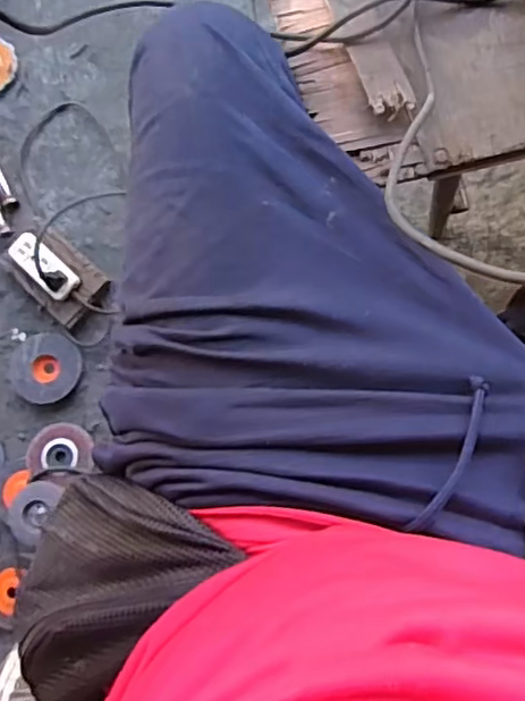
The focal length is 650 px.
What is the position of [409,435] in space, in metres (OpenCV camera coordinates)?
(0.090, 0.049, 0.393)

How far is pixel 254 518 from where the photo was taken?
0.391 metres

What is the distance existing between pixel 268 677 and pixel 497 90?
42.1cm

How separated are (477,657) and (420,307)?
21.8cm

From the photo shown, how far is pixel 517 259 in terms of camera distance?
2.768 ft

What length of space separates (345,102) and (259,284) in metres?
0.194

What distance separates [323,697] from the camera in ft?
0.794

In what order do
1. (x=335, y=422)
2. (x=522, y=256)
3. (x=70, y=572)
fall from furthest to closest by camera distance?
(x=522, y=256) → (x=70, y=572) → (x=335, y=422)

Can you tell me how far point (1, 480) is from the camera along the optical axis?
100.6 centimetres

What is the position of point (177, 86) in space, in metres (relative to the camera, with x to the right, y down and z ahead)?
(-0.057, -0.182, 0.436)

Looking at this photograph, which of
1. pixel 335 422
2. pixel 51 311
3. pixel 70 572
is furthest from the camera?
pixel 51 311

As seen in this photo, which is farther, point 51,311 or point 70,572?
point 51,311

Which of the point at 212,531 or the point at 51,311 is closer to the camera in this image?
the point at 212,531

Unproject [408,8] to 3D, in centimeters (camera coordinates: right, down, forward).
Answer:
(11.7, -27.5, 48.7)

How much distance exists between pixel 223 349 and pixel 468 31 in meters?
0.315

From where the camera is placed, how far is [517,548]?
364 mm

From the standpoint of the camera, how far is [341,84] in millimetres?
504

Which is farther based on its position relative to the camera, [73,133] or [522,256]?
[73,133]

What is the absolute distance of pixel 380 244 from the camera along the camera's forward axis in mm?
430

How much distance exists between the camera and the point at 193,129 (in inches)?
16.89

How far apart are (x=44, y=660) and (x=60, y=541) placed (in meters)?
0.068

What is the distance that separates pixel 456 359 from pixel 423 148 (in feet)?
0.602

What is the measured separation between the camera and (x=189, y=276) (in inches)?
16.44
